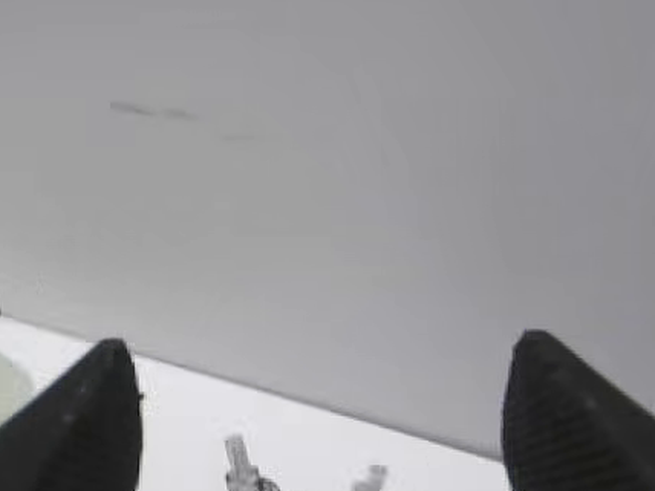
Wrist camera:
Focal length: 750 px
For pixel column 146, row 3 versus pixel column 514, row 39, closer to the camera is pixel column 514, row 39.
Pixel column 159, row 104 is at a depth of 34.5 centimetres.
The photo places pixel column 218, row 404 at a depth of 38.5 centimetres.
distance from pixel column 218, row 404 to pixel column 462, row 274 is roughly 14.5 centimetres
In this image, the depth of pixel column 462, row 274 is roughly 32.9 centimetres.
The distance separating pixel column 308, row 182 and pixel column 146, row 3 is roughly 10.2 centimetres.
